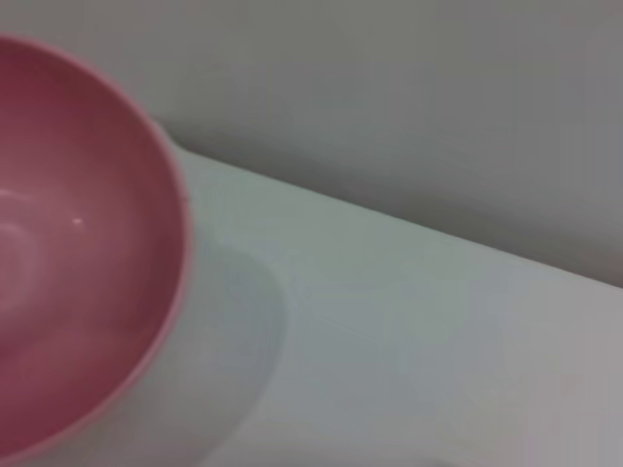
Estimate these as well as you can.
Q1. I need to know: is point (x=571, y=420) nearer the camera than point (x=248, y=33) is?
A1. yep

Q2. Please report the distance between the lens and point (x=187, y=427). Answer in meters.
A2. 0.291m

Q3. How far off is point (x=478, y=391) from point (x=248, y=33)? Answer in meters.
A3. 0.247m

Q4. Please determine how far apart point (x=187, y=427) and point (x=571, y=420) are. Answer in meters.
A4. 0.191m

Q5. Compute the norm of the vector from point (x=273, y=390) to point (x=44, y=206). Answer in meters.
A5. 0.148m

Q6. How far off is point (x=478, y=391) from whoever took this picture? Answer in meters.
A6. 0.308m

Q7. Point (x=44, y=206) is less than 0.18m from camera, true?
A7. nope

